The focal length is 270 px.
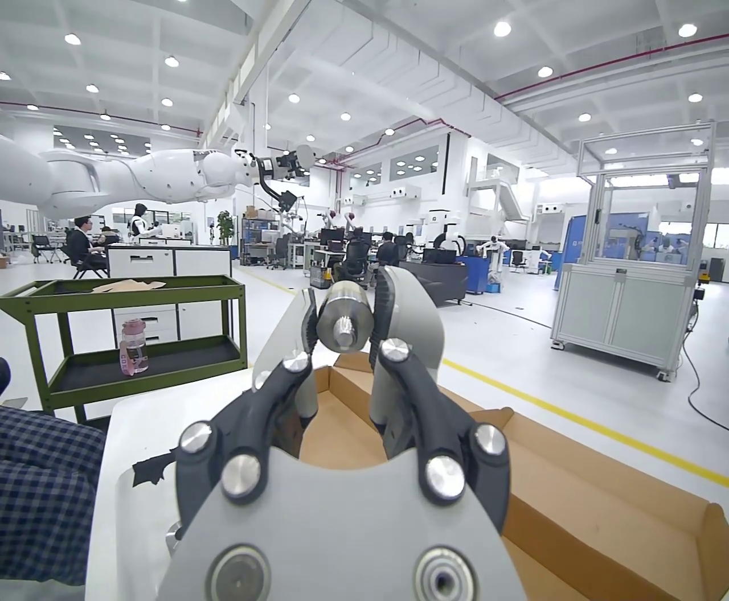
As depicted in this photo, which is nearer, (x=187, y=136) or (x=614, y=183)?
(x=614, y=183)

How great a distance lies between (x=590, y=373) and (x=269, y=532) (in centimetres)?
264.2

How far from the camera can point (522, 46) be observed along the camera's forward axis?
324.9 cm

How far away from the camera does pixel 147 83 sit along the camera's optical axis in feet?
15.796

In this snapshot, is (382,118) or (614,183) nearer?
(614,183)

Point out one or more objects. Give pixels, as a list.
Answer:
- shiny metal roller (343, 329)

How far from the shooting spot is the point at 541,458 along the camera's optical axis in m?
0.460

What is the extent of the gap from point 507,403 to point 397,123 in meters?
5.936

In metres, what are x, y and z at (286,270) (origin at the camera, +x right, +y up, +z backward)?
(-1.585, 0.454, -6.050)

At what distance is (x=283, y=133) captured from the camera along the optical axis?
6352mm

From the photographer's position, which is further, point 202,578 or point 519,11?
point 519,11

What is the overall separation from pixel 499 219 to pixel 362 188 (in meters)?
3.241

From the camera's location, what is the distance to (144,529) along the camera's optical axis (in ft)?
1.071

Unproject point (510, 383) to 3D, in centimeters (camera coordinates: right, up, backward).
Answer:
(103.5, -63.0, -179.7)

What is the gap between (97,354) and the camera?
1.059 meters

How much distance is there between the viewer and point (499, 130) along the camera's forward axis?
14.810 ft

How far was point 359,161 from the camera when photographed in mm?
6742

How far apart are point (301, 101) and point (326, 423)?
6.107m
